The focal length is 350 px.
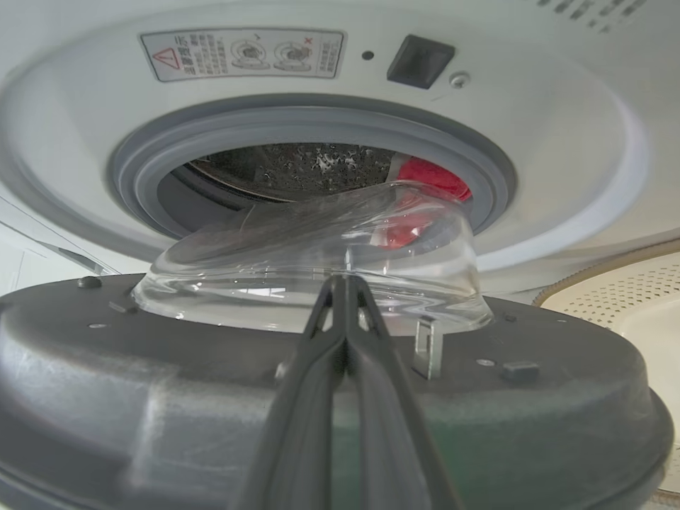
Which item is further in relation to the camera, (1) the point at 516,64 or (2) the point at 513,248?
(2) the point at 513,248

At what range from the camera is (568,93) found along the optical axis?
0.129m

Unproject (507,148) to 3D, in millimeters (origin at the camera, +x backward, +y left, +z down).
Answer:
(-176, -82, -52)

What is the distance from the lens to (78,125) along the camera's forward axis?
6.74 inches

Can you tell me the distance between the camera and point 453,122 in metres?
0.165

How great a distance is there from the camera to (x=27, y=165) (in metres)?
0.205

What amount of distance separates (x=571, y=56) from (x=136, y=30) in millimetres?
143

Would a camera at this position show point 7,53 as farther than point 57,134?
No

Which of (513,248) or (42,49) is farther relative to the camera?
(513,248)

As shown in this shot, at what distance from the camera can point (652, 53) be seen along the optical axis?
0.105 metres

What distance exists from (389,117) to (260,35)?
6.8 centimetres

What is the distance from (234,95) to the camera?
0.154 meters

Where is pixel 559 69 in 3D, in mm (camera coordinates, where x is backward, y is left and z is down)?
(-119, -73, -62)

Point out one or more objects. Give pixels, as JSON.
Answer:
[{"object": "grey rubber ring", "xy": [304, 127]}, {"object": "bulging clear glass bowl", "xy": [277, 263]}, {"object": "drum", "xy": [291, 167]}]

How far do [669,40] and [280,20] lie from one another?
116 mm

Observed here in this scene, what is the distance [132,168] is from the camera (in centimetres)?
20.5

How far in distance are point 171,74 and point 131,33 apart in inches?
0.81

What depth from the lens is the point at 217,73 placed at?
0.143 meters
